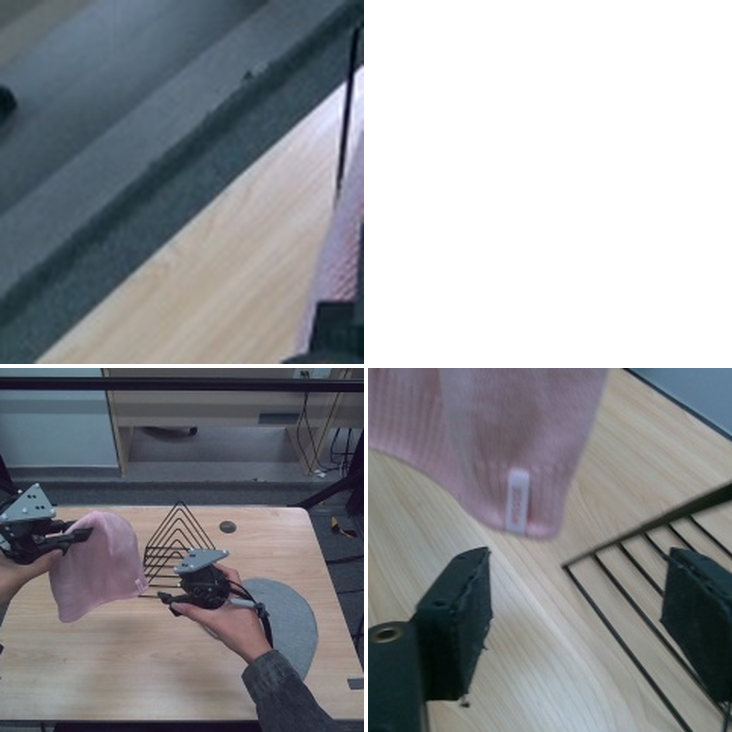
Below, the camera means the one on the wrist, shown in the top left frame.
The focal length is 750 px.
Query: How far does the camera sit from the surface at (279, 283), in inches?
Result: Approximately 19.7 in.
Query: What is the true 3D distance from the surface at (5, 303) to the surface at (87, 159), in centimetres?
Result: About 37.1 cm apart.
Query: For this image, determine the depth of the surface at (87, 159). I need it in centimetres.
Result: I'd estimate 174.1 cm.
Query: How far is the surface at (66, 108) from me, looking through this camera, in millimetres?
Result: Estimated at 1920 mm.
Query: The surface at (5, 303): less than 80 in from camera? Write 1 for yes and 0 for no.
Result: 1
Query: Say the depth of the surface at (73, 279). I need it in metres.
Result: Roughly 1.495 m from the viewpoint.
